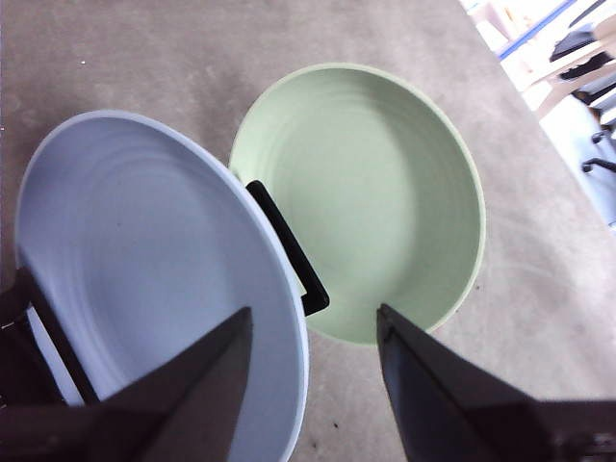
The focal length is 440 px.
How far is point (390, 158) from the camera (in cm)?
30.0
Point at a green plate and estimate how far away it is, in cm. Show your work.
Position in the image: (375, 192)
Opposite edges: (303, 68), (433, 329)
Span in pixels = √((433 − 303)² + (329 − 68)²) = 292 px
True span ≈ 18.6 cm
Distance = focal length × true span / span in pixels = 440 × 18.6 / 292 = 28.0 cm
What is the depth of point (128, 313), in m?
0.256
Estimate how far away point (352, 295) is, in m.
0.327
